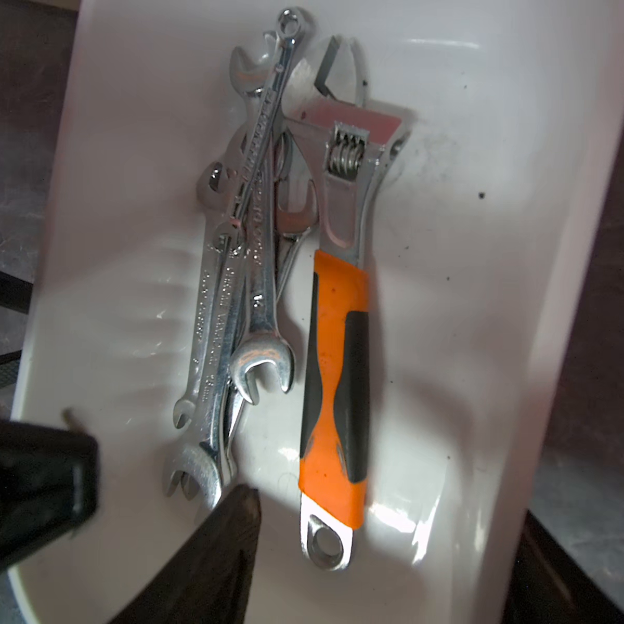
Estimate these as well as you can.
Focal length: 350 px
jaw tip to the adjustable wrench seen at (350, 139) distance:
12.1 cm
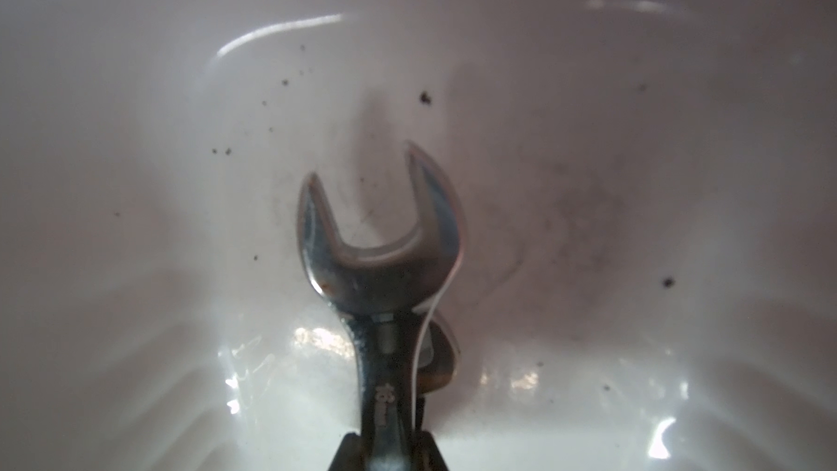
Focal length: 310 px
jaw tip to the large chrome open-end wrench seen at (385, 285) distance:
5.2 cm
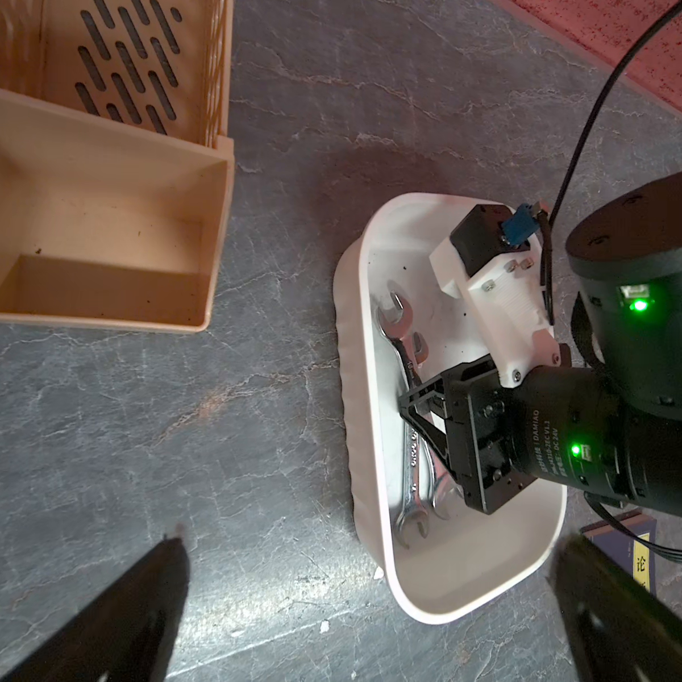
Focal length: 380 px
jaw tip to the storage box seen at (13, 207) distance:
20.6 cm
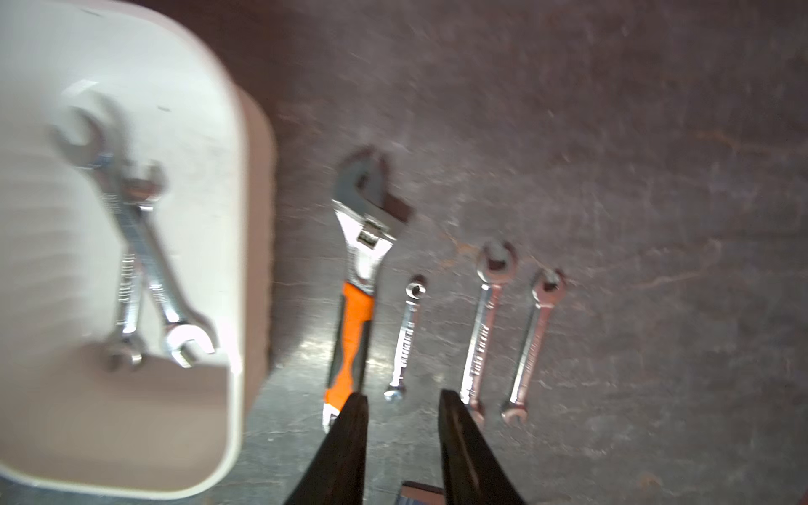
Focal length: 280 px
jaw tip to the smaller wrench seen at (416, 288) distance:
11.7 cm
